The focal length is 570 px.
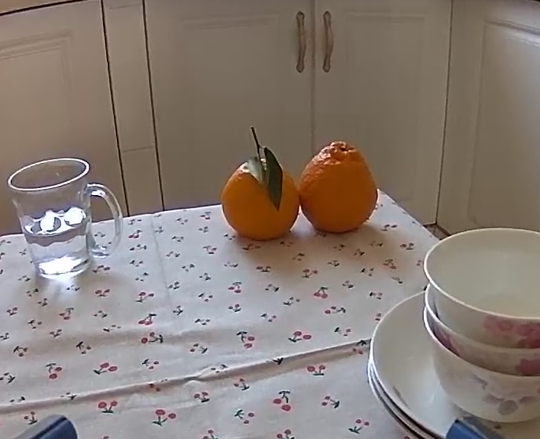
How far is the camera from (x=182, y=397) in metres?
0.38

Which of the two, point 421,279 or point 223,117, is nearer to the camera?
point 421,279

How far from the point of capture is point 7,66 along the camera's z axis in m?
1.11

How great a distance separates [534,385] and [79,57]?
112.8cm

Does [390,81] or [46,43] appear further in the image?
[390,81]

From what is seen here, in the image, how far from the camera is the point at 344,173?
572 mm

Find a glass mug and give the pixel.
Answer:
(59, 217)

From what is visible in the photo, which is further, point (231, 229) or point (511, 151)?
point (511, 151)

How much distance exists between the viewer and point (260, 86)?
1304mm

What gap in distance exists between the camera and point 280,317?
46.4 cm

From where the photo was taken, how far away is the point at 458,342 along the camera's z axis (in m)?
0.29

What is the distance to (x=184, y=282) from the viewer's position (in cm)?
51.4

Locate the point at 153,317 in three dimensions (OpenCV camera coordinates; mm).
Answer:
(-97, 81, 466)

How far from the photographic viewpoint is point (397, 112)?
4.693ft

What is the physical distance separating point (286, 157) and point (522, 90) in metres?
0.59

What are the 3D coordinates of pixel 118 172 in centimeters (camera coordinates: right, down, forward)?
(-34.8, -11.3, 128.8)

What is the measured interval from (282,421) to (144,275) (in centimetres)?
22.7

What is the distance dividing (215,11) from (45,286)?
86.9 centimetres
